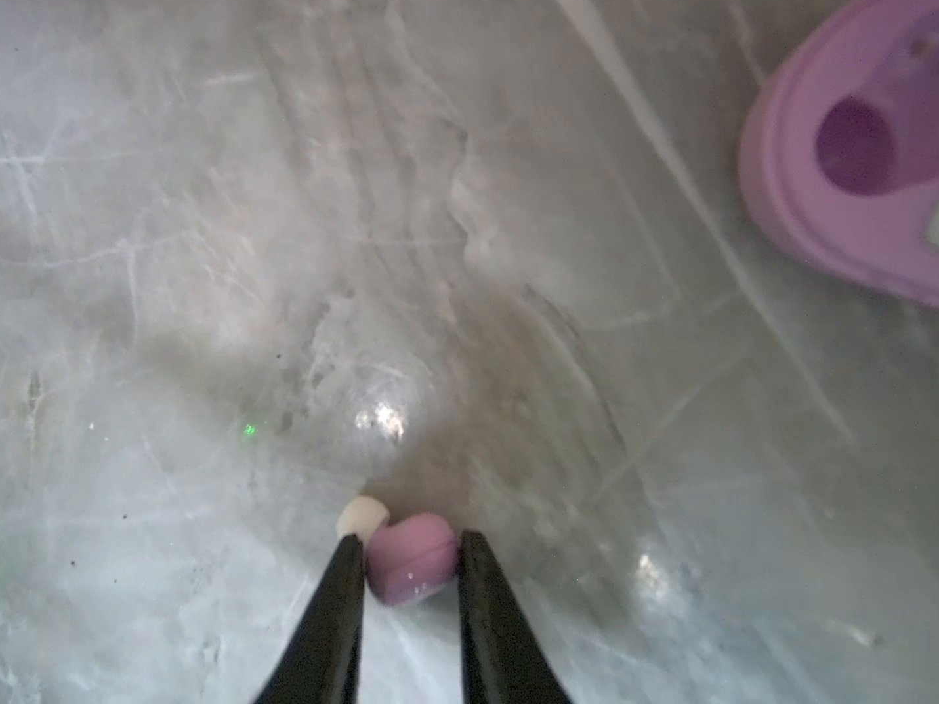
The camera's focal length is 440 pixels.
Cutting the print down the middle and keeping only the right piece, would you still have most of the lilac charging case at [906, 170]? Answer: Yes
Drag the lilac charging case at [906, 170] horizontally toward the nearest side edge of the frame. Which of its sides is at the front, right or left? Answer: Right
